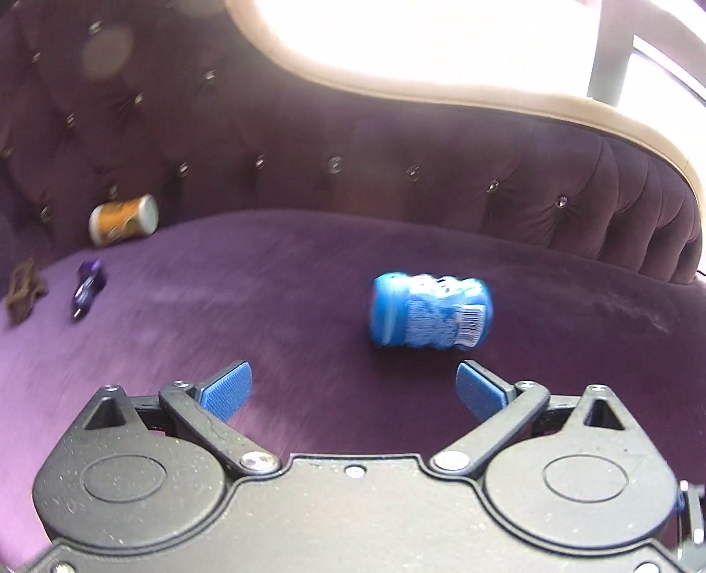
<question>Of pixel [361, 188] and pixel [577, 355], is the latter farther from the camera?
[1] No
[2] Yes</question>
<answer>[1]</answer>
<question>So how far away from us is pixel [429, 40] in this picture?
[1] 22.1 cm
[2] 50.7 cm
[3] 76.9 cm
[4] 33.5 cm</question>
<answer>[4]</answer>
<question>How far does the camera sit from pixel [299, 296]?
[1] 50.1 cm
[2] 25.6 cm</question>
<answer>[2]</answer>
<question>Okay, pixel [632, 317] versus pixel [449, 103]: which one's closer to the camera?
[1] pixel [449, 103]
[2] pixel [632, 317]</question>
<answer>[2]</answer>
<question>depth of pixel [582, 239]
[1] 36.1 cm
[2] 17.0 cm
[3] 76.5 cm</question>
<answer>[1]</answer>
<question>Any idea how far pixel [582, 239] is from pixel [449, 103]?
[1] 24.8 cm
[2] 49.2 cm
[3] 97.7 cm
[4] 12.5 cm</question>
<answer>[1]</answer>
